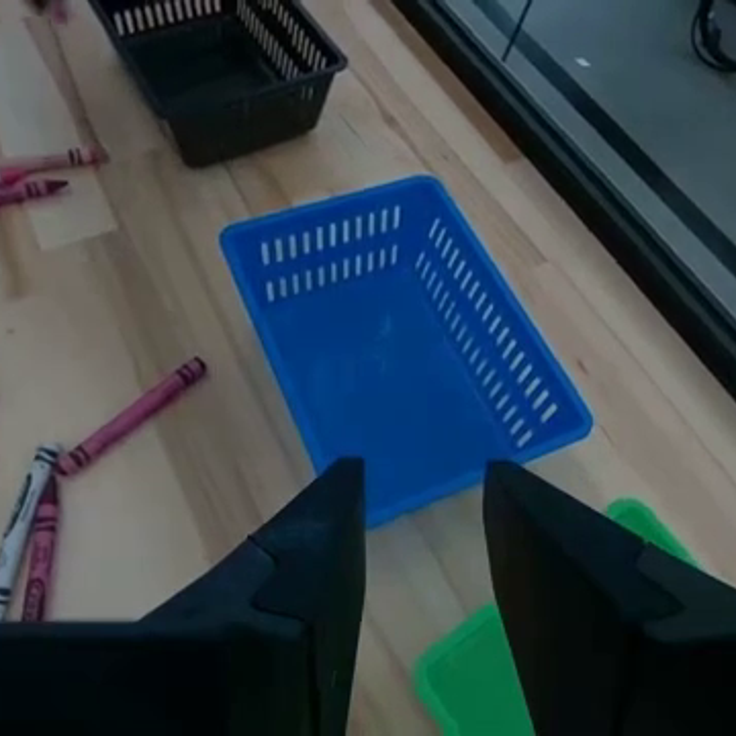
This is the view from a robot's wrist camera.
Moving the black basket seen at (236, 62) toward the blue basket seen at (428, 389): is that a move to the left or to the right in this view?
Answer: right
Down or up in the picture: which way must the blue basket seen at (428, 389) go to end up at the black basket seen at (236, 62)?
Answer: up
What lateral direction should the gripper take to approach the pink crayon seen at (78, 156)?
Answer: left
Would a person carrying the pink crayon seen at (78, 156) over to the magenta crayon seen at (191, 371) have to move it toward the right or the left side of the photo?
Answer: right
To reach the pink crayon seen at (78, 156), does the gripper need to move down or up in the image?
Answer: up
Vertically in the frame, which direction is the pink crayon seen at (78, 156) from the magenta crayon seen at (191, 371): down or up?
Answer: up
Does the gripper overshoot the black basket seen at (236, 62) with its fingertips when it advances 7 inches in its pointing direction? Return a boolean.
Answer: false
